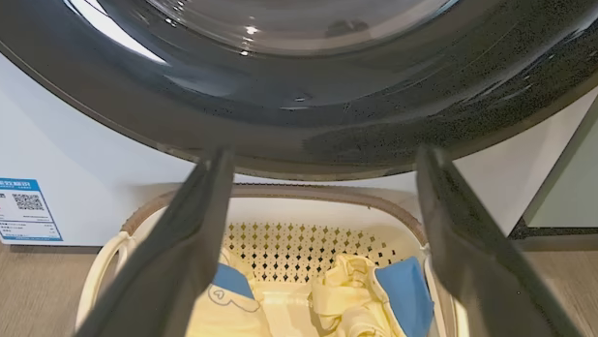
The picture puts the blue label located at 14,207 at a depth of 527 millimeters.
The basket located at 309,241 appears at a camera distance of 540 millimeters.
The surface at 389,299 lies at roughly 457 millimeters from the camera.
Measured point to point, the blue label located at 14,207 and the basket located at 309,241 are 316 millimeters apart.
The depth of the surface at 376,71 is 357 millimeters.
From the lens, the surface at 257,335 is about 476 millimeters away.
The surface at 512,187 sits 511 millimeters from the camera.
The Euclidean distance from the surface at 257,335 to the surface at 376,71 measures 276 millimeters.
